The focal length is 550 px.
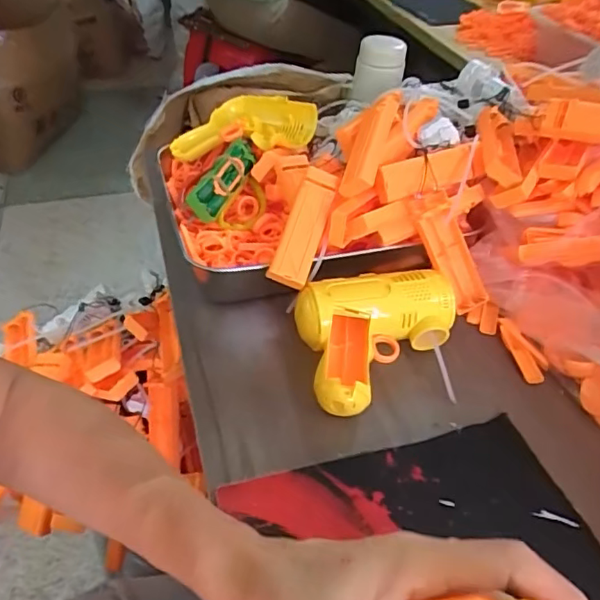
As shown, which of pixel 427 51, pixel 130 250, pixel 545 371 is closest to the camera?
pixel 545 371

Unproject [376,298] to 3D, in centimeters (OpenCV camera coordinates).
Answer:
(6.3, -0.1, 44.9)

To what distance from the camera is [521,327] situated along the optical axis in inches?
19.38

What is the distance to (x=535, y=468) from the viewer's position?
39.4cm

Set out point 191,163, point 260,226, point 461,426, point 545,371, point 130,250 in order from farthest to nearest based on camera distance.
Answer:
point 130,250 → point 191,163 → point 260,226 → point 545,371 → point 461,426

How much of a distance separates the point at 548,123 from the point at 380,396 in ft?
0.949

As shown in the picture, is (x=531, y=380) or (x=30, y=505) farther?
(x=30, y=505)

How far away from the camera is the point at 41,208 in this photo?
6.255 feet

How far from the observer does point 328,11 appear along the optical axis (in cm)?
194.4

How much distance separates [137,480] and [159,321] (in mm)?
333

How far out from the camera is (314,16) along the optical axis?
1.965m

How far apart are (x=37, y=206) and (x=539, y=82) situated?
1.798 metres

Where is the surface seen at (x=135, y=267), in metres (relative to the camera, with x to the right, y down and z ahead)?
(-0.517, -0.101, 1.718)

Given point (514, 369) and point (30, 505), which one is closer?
point (514, 369)

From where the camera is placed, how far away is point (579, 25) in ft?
3.203

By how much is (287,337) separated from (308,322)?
0.044m

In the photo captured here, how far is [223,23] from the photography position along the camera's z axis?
201.6 centimetres

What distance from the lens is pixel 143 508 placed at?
265mm

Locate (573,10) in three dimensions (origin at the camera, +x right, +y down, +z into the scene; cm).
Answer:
(49.0, -51.9, 98.3)

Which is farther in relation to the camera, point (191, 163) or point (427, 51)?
point (427, 51)

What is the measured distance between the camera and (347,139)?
51.2cm

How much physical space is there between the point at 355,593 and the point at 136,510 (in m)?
0.118

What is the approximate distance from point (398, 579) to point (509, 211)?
385mm
